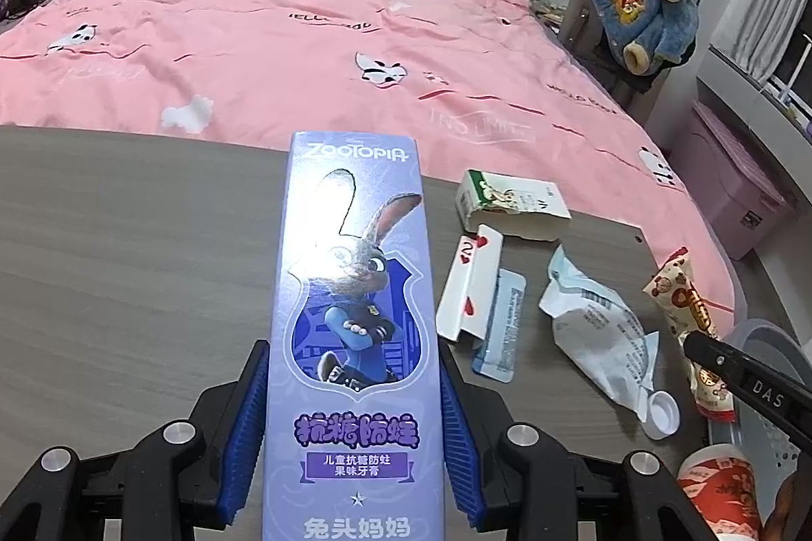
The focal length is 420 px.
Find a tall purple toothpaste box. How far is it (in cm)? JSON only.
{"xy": [353, 437], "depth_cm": 9.1}
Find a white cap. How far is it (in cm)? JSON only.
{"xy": [662, 422], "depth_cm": 19.5}
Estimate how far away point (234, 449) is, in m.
0.07
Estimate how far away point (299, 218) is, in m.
0.12
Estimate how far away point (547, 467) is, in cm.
6.5
